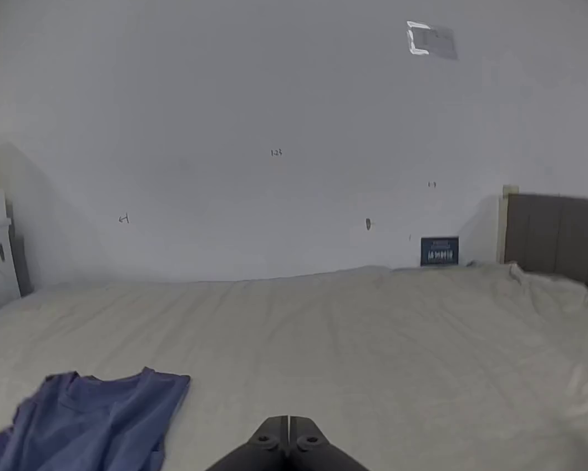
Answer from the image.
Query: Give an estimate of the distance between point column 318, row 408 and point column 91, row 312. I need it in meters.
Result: Approximately 0.753 m
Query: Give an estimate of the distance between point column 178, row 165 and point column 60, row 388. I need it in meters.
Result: Approximately 0.920 m
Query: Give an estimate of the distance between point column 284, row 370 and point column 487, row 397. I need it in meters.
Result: Approximately 0.326 m
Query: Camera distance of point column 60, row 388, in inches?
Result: Approximately 15.5 in
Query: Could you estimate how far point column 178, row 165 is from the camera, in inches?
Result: Approximately 45.3 in
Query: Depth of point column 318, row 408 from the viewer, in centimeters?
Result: Approximately 38.2 cm
